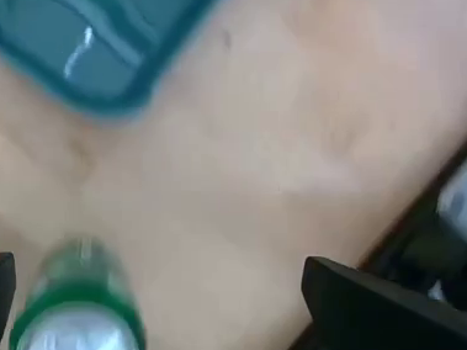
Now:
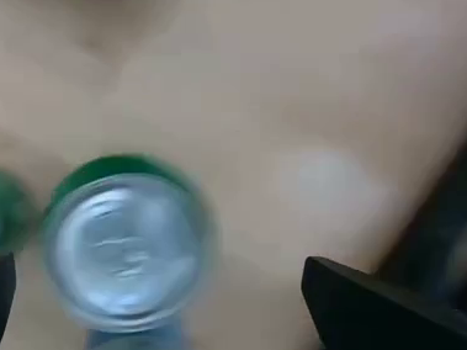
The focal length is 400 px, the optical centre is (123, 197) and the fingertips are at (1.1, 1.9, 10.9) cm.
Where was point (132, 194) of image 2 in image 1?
[86, 321]
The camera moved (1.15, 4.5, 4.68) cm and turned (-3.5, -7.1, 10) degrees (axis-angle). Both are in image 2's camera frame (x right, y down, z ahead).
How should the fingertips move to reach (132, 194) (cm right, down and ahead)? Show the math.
Match in image 1: (86, 321)
Lens distortion: small
With the camera's turn undone = (86, 321) rotated by (3.5, 7.1, -10) degrees = (155, 295)
Parallax in y = 295 - 194 = 101 px
Pixels from centre = 295 - 197 = 98 px
Depth = (focal length * move down - pixels from centre * move ahead) / parallax = (400 * 4.5 - 98 * 4.68) / 101 = (1800 - 458.64) / 101 = 1341.36 / 101 = 13.3 cm
Right of the camera = (x - centre x) * depth / focal length = (132 - 123) * 13.3 / 400 = 0.3 cm
Down from the camera = (y - centre y) * depth / focal length = (194 - 197) * 13.3 / 400 = -0.1 cm
From the fingertips = (right, down, depth) - fingertips = (0.3, -0.1, 13.3) - (1.1, 1.9, 10.9) = (-0.8, -2.0, 2.4) cm
Would closing now pinch that exact spot? no
